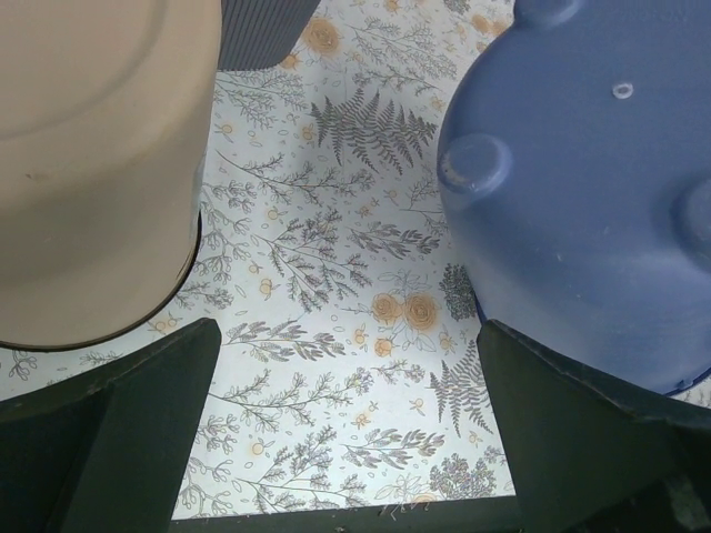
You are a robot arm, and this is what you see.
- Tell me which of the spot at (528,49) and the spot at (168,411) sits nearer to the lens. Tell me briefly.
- Going with the spot at (168,411).
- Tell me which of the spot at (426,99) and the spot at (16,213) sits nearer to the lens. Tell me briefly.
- Going with the spot at (16,213).
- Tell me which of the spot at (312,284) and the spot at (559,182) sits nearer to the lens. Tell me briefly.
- Going with the spot at (559,182).
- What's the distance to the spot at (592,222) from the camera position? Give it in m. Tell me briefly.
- Approximately 0.199 metres.
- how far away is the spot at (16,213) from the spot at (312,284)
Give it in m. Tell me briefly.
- Around 0.298 metres.
